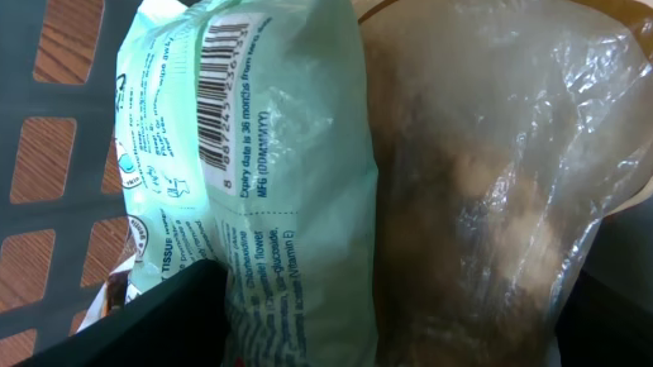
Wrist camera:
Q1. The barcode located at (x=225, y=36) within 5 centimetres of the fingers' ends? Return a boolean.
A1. false

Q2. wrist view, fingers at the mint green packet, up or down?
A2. up

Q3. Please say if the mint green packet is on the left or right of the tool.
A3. left

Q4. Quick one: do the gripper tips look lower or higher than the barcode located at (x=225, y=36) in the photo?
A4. lower

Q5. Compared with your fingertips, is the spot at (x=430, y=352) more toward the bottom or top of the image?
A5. bottom

